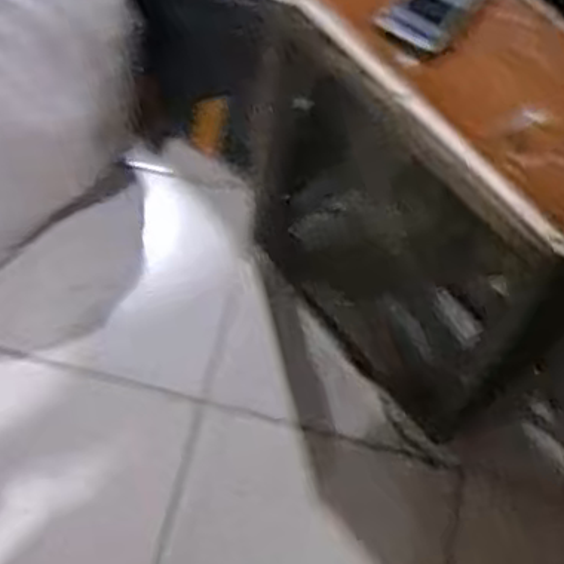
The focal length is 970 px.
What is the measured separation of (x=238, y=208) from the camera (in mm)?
1706

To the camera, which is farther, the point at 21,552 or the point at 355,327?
the point at 355,327

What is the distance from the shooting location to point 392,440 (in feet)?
5.02

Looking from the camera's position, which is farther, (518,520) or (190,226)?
(190,226)

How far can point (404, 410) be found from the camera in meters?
1.54

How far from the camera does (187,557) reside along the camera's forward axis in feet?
4.69

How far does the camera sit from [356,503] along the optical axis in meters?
1.49

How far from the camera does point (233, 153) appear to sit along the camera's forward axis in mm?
1691

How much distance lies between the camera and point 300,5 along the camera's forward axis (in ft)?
4.03

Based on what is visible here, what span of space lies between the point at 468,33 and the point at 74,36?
1.885 feet

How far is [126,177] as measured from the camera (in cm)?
173.4

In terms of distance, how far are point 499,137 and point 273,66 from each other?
0.53m

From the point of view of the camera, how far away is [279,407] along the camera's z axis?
1545 millimetres

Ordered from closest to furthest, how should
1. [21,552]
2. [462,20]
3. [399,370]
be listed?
[462,20], [21,552], [399,370]

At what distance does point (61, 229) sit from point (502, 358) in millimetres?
738

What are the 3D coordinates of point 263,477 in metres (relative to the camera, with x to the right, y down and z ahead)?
(-0.031, 0.298, 1.494)

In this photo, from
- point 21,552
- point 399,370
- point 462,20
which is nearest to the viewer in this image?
point 462,20

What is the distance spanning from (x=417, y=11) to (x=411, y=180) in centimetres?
44.2

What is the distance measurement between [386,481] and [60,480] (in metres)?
0.50

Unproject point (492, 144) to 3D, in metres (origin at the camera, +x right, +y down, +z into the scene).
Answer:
(0.233, -0.155, 1.149)

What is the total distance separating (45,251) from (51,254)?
0.02 meters

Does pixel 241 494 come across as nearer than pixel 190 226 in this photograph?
Yes

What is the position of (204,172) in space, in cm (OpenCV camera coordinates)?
(-14.0, -19.3, 172.2)
